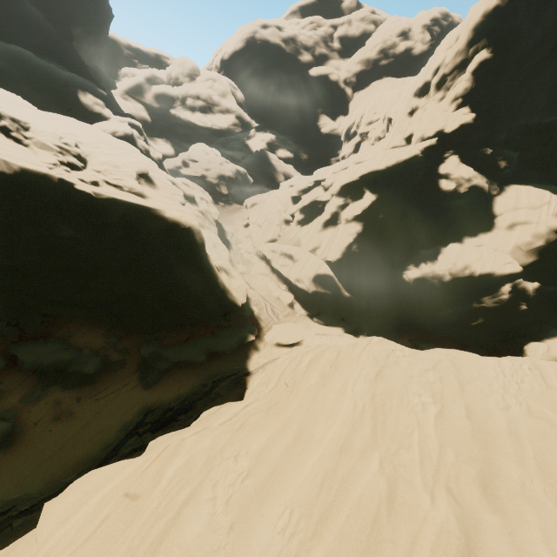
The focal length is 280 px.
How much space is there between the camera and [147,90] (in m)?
77.5

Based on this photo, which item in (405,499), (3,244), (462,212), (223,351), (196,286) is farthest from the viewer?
(462,212)

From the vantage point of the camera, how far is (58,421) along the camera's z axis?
1705 centimetres

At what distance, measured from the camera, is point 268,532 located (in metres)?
6.64

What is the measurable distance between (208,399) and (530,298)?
94.3 feet

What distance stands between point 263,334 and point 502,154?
104ft

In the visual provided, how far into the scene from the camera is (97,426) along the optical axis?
17.3 meters

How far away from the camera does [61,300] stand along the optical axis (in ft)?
57.2

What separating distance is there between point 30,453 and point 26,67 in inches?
1844

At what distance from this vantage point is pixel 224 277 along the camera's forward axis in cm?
2656

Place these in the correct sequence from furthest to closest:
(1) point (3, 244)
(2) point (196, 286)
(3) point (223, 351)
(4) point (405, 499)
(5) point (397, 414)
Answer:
(3) point (223, 351) > (2) point (196, 286) > (1) point (3, 244) > (5) point (397, 414) > (4) point (405, 499)

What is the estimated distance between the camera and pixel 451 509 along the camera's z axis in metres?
6.25

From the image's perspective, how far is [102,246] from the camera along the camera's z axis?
1836 centimetres

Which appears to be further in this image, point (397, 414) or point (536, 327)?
point (536, 327)

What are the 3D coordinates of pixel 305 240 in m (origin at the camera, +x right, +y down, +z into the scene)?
(3.44, -4.91, 36.12)

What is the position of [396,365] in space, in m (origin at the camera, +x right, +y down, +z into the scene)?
(4.92, 3.65, 11.62)

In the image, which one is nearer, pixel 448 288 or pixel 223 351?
pixel 223 351

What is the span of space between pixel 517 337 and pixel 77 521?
1306 inches

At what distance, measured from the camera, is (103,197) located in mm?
17938

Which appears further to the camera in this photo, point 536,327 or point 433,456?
point 536,327

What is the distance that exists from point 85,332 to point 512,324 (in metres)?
36.3

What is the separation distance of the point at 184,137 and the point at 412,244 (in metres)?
70.2

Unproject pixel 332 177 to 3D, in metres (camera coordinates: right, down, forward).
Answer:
(6.82, -12.80, 35.47)
